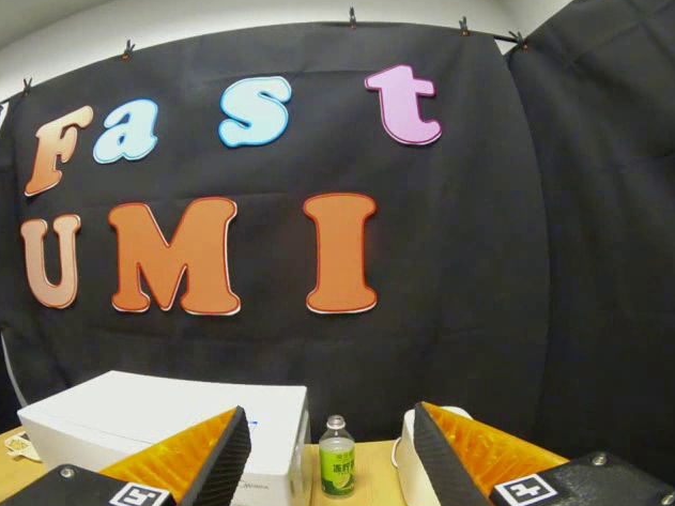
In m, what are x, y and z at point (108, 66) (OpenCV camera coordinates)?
(-0.774, -0.732, 0.821)

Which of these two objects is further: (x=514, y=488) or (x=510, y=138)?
(x=510, y=138)

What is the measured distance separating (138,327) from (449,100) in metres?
1.108

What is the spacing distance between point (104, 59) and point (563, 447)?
1990mm

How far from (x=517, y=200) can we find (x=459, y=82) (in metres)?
0.431

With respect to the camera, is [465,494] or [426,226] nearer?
[465,494]

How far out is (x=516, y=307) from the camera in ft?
2.601

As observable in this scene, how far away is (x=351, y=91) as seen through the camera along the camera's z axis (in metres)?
0.835

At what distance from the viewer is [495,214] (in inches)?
32.44

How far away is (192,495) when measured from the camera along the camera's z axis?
7.1cm

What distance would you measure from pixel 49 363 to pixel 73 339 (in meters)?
0.201

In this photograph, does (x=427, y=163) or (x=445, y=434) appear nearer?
(x=445, y=434)

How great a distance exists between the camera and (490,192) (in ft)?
2.721

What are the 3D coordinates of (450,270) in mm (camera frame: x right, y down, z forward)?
(276, 47, 807)

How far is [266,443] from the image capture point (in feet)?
1.152

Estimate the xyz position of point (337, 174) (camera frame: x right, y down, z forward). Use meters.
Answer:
(0.001, -0.215, 0.819)

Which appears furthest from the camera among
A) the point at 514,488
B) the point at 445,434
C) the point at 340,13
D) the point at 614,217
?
the point at 340,13

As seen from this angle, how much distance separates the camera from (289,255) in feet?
2.619

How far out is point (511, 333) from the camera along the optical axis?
2.580 feet

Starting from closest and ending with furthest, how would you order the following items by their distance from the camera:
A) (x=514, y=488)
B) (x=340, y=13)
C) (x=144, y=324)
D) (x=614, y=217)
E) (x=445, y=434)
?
(x=514, y=488)
(x=445, y=434)
(x=614, y=217)
(x=144, y=324)
(x=340, y=13)

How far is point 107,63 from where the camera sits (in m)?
0.823

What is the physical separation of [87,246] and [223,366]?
54.0 cm

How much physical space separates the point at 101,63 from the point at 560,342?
175.6 centimetres
